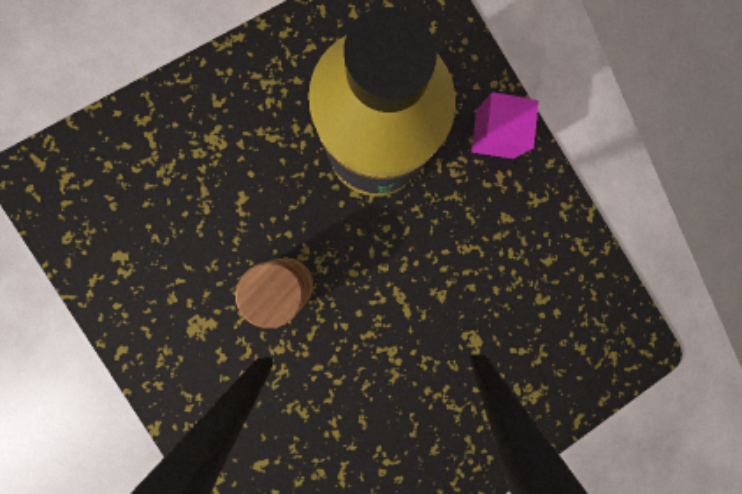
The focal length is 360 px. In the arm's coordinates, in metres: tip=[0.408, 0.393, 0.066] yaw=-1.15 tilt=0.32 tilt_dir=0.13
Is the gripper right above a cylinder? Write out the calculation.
Cylinder: at (273, 292)
Going straight down, the gripper lands at: (367, 305)
Gap right in the picture ≈ -0.051 m
Gap up in the picture ≈ 0.016 m
Picture right, in the arm's axes = (cos(yaw), sin(yaw)) = (cos(-1.15), sin(-1.15)) = (0.408, -0.913)
Picture up, in the arm's axes = (-sin(yaw), cos(yaw)) = (0.913, 0.408)
Move = gap right · picture right + gap up · picture up = -0.051 · (0.408, -0.913) + 0.016 · (0.913, 0.408) = (-0.006, 0.053) m
New position = tip + move = (0.408, 0.393) + (-0.006, 0.053) = (0.402, 0.446) m
Distance to move = √((-0.006)² + 0.053²) = 0.053 m
Lined up (within 0.02 m)? 0.053 ≥ 0.02, so no
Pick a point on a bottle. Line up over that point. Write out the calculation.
Bottle: at (389, 87)
Going straight down, the gripper lands at: (367, 305)
Gap right in the picture ≈ 0.007 m
Gap up in the picture ≈ 0.093 m
Picture right, in the arm's axes = (cos(yaw), sin(yaw)) = (cos(-1.15), sin(-1.15)) = (0.408, -0.913)
Picture up, in the arm's axes = (-sin(yaw), cos(yaw)) = (0.913, 0.408)
Move = gap right · picture right + gap up · picture up = 0.007 · (0.408, -0.913) + 0.093 · (0.913, 0.408) = (0.088, 0.032) m
New position = tip + move = (0.408, 0.393) + (0.088, 0.032) = (0.496, 0.425) m
Distance to move = √(0.088² + 0.032²) = 0.094 m
Lined up before the move (within 0.02 m)? 0.094 ≥ 0.02, so no
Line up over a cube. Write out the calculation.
Cube: at (505, 125)
Going straight down, the gripper lands at: (367, 305)
Gap right in the picture ≈ 0.086 m
Gap up in the picture ≈ 0.113 m
Picture right, in the arm's axes = (cos(yaw), sin(yaw)) = (cos(-1.15), sin(-1.15)) = (0.408, -0.913)
Picture up, in the arm's axes = (-sin(yaw), cos(yaw)) = (0.913, 0.408)
Move = gap right · picture right + gap up · picture up = 0.086 · (0.408, -0.913) + 0.113 · (0.913, 0.408) = (0.138, -0.032) m
New position = tip + move = (0.408, 0.393) + (0.138, -0.032) = (0.546, 0.361) m
Distance to move = √(0.138² + (-0.032)²) = 0.142 m
Lined up before the move (within 0.02 m)? 0.142 ≥ 0.02, so no
